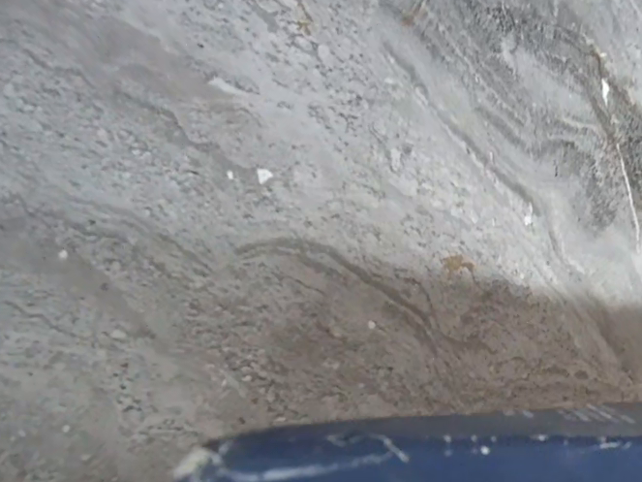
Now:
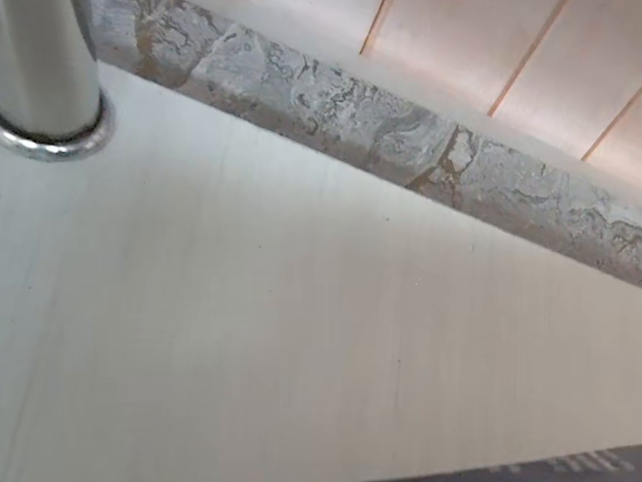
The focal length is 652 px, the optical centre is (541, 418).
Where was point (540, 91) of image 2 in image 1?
out of view
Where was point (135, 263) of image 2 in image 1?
out of view
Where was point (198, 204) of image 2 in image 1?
out of view
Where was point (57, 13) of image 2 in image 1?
out of view
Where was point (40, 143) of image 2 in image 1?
out of view
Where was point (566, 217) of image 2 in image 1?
out of view
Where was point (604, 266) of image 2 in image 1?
out of view
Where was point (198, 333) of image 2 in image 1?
out of view
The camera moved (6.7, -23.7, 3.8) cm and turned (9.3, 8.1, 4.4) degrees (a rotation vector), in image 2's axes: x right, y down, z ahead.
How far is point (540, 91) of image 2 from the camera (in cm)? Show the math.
Same point in image 1: out of view, so can't triangulate
Depth ≈ 37.7 cm
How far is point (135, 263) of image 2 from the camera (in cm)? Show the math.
Same point in image 1: out of view, so can't triangulate
Depth ≈ 16.9 cm
